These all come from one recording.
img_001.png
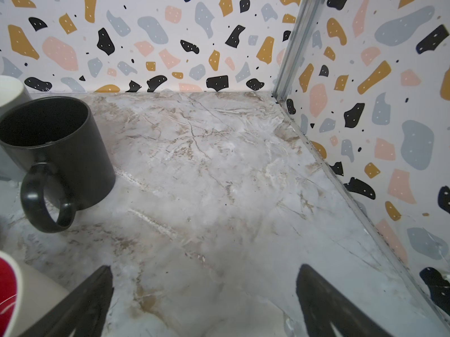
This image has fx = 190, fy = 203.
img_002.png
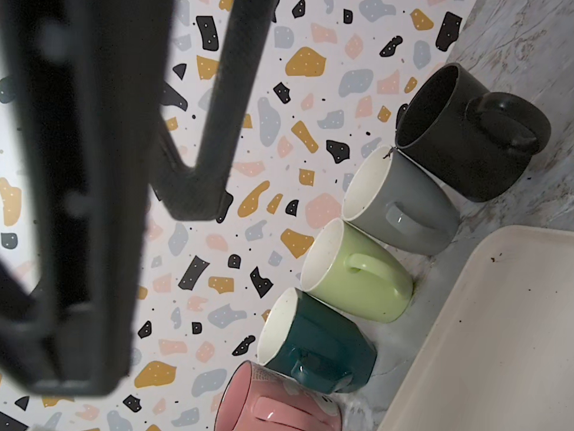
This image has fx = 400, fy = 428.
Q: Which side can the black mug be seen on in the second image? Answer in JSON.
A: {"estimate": "right"}
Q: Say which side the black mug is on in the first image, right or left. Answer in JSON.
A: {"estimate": "left"}
